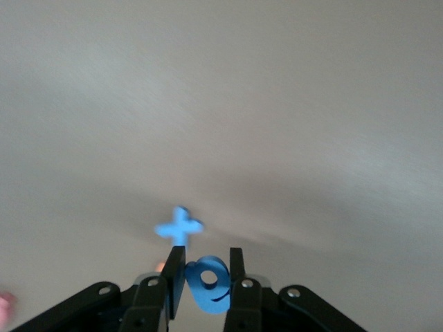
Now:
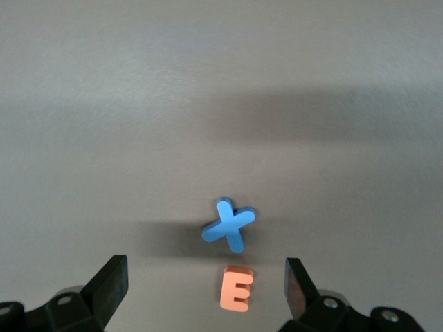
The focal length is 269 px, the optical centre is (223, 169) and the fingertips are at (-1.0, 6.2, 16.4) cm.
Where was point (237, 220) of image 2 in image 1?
[185, 224]
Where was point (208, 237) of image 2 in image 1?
[159, 231]
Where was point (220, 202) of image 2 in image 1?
[176, 208]
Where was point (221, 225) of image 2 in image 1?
[171, 225]
